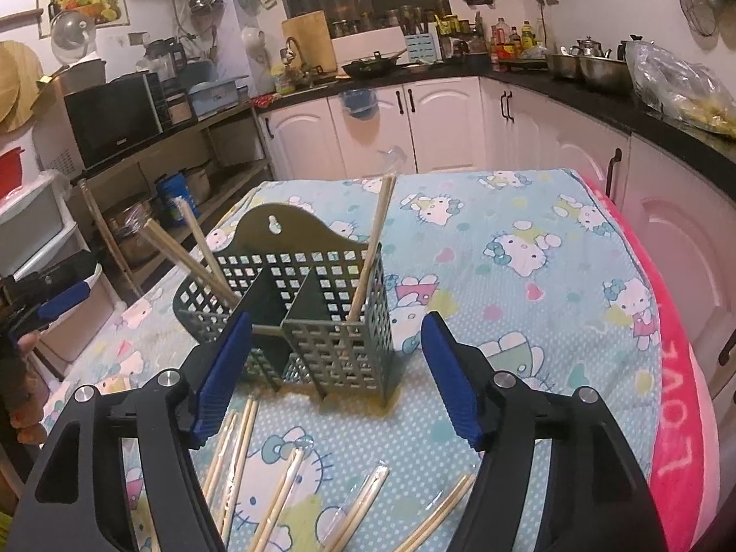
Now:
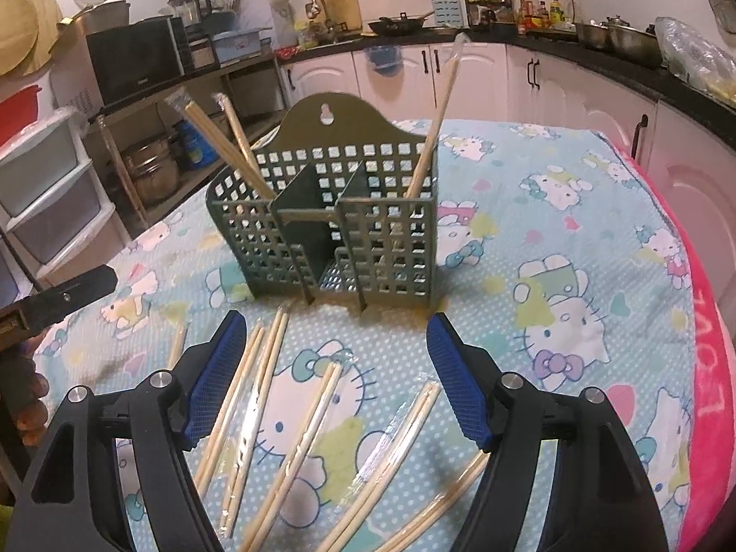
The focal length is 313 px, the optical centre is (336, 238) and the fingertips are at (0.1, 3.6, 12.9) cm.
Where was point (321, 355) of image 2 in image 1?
[286, 440]
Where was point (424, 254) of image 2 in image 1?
[368, 360]
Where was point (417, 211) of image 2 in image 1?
[354, 331]
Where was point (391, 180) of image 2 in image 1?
[340, 282]
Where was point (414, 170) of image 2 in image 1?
[360, 275]
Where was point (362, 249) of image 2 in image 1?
[312, 356]
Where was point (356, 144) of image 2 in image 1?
[304, 251]
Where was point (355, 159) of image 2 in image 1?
[306, 265]
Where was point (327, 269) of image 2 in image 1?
[288, 366]
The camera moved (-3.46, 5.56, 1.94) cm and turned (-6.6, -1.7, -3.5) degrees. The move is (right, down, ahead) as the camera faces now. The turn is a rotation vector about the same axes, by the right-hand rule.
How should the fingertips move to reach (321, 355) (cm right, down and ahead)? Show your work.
Same point in image 1: (286, 440)
Lens distortion: too large to triangulate
Depth ≈ 22.9 cm
Right of the camera ≈ -1.1 cm
Down from the camera ≈ 8.9 cm
From the fingertips = (right, down, depth) − fingertips = (-1.1, 8.9, 22.9) − (0.1, 3.6, 12.9) = (-1.2, 5.3, 10.0) cm
If I closed now, would that point be between the fingertips? no
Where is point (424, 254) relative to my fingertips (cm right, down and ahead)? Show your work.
Same point in image 1: (368, 360)
Lens distortion: too large to triangulate
Depth ≈ 20.6 cm
Right of the camera ≈ 6.0 cm
Down from the camera ≈ 1.1 cm
From the fingertips = (right, down, depth) − fingertips = (6.0, 1.1, 20.6) − (0.1, 3.6, 12.9) = (5.9, -2.5, 7.7) cm
If I closed now, would that point be between the fingertips? no
